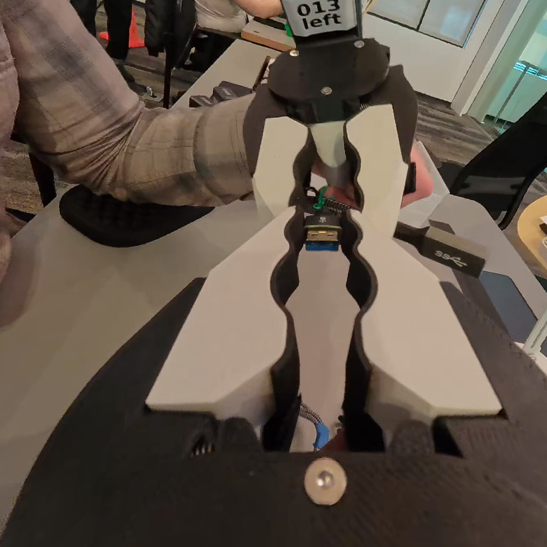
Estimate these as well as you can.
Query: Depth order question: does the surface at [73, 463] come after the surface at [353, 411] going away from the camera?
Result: no
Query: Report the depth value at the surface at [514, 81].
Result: 4.053 m
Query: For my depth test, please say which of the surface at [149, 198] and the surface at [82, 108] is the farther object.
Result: the surface at [149, 198]
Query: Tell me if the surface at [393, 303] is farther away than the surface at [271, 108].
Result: no
